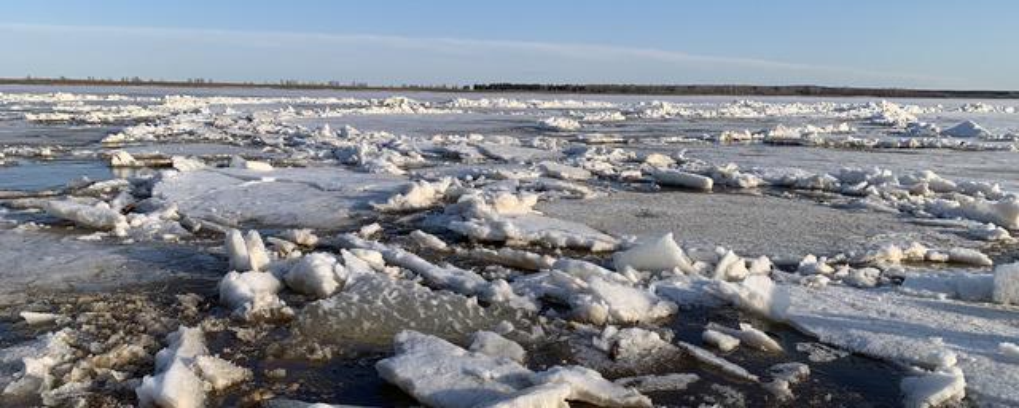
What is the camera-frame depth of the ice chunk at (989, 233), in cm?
556.2
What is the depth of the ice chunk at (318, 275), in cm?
394.5
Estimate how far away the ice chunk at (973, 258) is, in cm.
477.3
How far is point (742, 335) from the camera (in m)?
3.268
